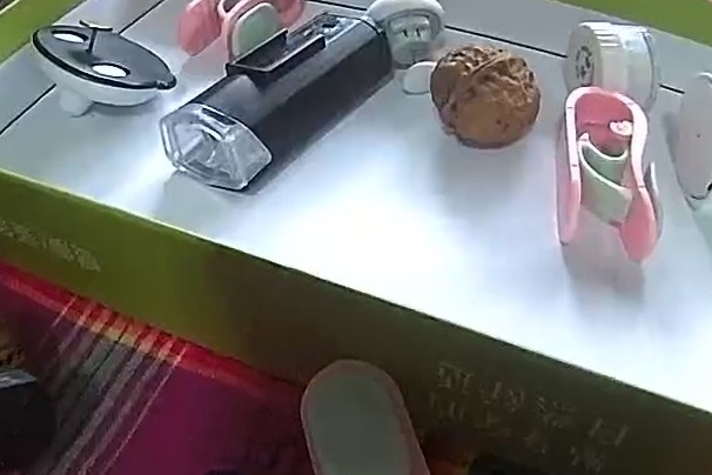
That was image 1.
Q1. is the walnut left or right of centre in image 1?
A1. right

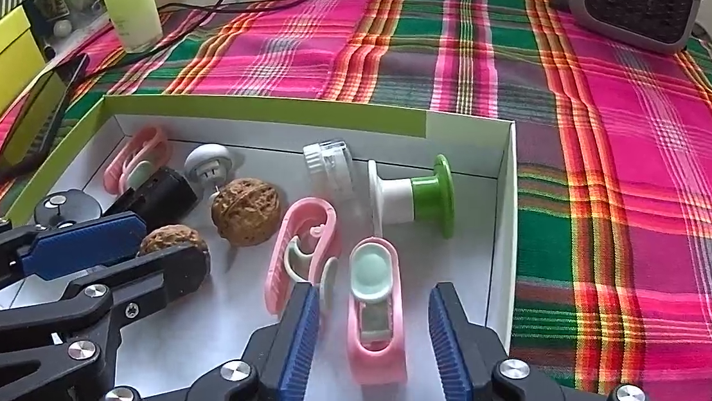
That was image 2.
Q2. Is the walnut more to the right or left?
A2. left

